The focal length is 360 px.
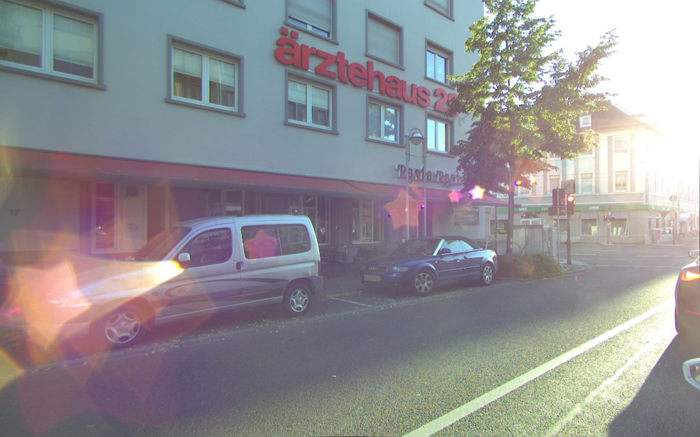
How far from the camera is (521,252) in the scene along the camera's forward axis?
12107 mm

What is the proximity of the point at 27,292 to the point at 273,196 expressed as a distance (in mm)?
6014

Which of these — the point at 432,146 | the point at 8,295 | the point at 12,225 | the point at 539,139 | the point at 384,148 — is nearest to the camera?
the point at 8,295

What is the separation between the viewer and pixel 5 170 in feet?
19.4

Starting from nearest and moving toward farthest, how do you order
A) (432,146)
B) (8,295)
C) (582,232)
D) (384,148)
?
(8,295) → (384,148) → (432,146) → (582,232)

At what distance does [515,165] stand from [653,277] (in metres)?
5.68

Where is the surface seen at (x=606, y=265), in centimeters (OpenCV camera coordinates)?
(1009, 168, 1426)

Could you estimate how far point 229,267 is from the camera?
5556 mm

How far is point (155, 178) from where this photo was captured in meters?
7.23

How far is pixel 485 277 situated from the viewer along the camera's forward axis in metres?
10.0

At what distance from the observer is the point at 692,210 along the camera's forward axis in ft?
173

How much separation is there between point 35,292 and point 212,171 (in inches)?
174

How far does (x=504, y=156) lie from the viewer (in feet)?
46.6

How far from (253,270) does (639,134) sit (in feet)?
142

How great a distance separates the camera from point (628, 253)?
1952 centimetres

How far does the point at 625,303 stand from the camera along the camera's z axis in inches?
276

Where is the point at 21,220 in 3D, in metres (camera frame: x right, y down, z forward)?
(-6.91, 0.00, 7.48)

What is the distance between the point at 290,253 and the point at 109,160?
5020 mm

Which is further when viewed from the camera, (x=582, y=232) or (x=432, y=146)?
(x=582, y=232)

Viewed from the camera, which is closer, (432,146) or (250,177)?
(250,177)

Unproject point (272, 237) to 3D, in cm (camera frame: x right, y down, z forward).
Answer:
(-136, 28, 612)

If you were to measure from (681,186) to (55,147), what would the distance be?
6447 cm

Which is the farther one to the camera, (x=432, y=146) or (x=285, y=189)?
(x=432, y=146)
